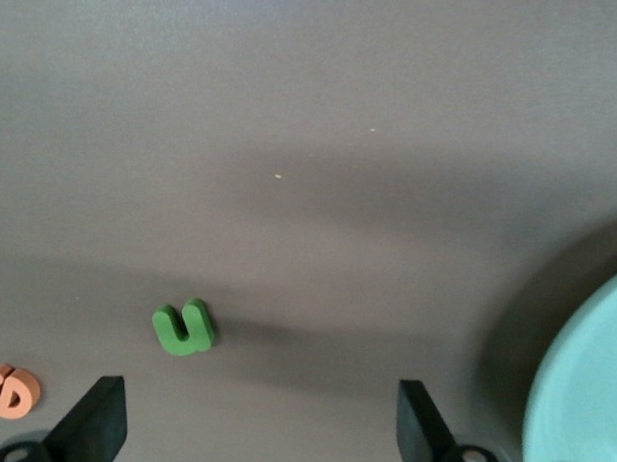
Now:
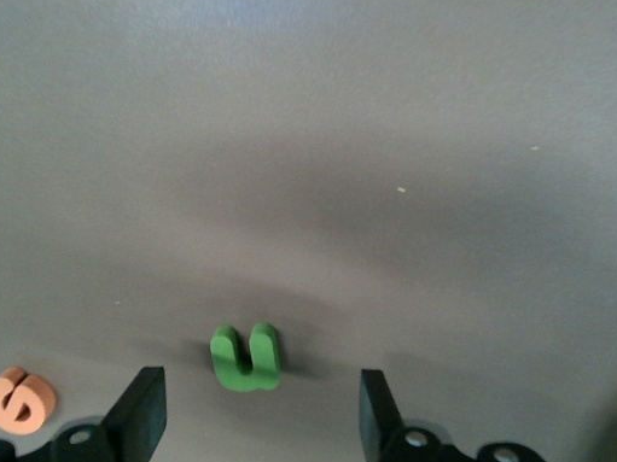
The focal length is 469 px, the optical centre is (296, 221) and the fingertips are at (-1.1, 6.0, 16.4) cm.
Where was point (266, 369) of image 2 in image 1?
[199, 334]
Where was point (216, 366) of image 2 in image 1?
[160, 337]
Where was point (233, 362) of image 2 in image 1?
[173, 332]
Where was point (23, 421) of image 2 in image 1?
[15, 407]
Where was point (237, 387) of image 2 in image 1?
[179, 352]
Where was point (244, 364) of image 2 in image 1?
[182, 332]
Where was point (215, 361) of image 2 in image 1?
[158, 333]
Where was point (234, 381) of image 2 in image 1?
[176, 348]
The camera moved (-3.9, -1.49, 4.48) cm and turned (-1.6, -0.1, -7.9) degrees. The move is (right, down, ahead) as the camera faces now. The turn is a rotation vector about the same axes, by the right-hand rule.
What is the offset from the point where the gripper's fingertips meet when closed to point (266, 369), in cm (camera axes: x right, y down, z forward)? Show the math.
Same point in image 1: (199, 334)
Lens distortion: small
With the camera's turn undone = (199, 334) rotated by (1.6, 0.1, 7.9) degrees = (187, 306)
Shift in x = 187 − 266 = -79 px
Pixels from centre = 187 − 296 = -109 px
Depth = (focal length × move right − pixels from centre × move ahead) ÷ shift = (469 × (-3.9) − (-109) × 4.48) ÷ (-79) = (-1829.1 − (-488.32)) ÷ (-79) = -1340.78 ÷ (-79) = 17.0 cm
Right of the camera = (x − centre x) × depth ÷ focal length = (266 − 296) × 17.0 ÷ 469 = -1.1 cm
Down from the camera = (y − centre y) × depth ÷ focal length = (369 − 221) × 17.0 ÷ 469 = 5.4 cm
From the fingertips = (right, down, depth) − fingertips = (-1.1, 5.4, 17.0) − (-1.1, 6.0, 16.4) = (0.0, -0.6, 0.6) cm
Between the fingers? maybe
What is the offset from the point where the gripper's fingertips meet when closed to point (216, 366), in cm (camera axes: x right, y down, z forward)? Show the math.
Same point in image 1: (160, 337)
Lens distortion: small
With the camera's turn undone = (160, 337) rotated by (1.6, 0.1, 7.9) degrees = (148, 304)
Shift in x = 148 − 216 = -68 px
Pixels from centre = 148 − 296 = -148 px
Depth = (focal length × move right − pixels from centre × move ahead) ÷ shift = (469 × (-3.9) − (-148) × 4.48) ÷ (-68) = (-1829.1 − (-663.04)) ÷ (-68) = -1166.06 ÷ (-68) = 17.1 cm
Right of the camera = (x − centre x) × depth ÷ focal length = (216 − 296) × 17.1 ÷ 469 = -2.9 cm
Down from the camera = (y − centre y) × depth ÷ focal length = (366 − 221) × 17.1 ÷ 469 = 5.3 cm
From the fingertips = (right, down, depth) − fingertips = (-2.9, 5.3, 17.1) − (-1.1, 6.0, 16.4) = (-1.8, -0.7, 0.7) cm
Between the fingers? maybe
